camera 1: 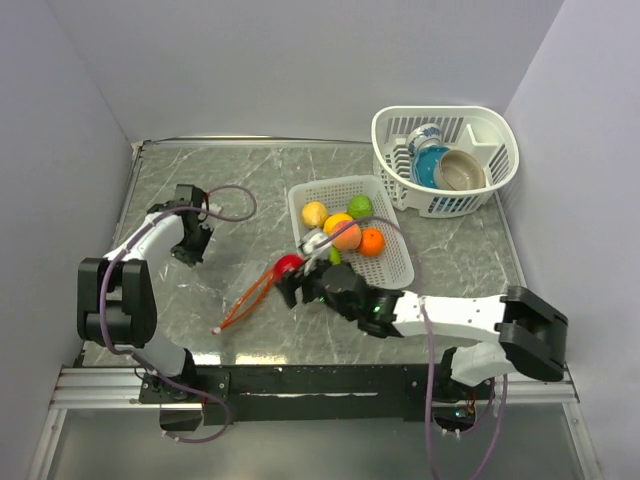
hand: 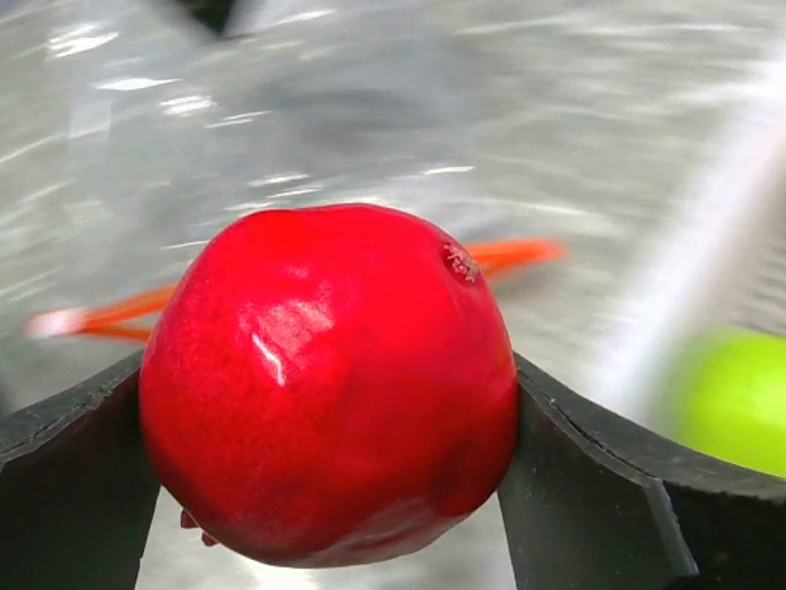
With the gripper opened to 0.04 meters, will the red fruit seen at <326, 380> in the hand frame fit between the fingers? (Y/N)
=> N
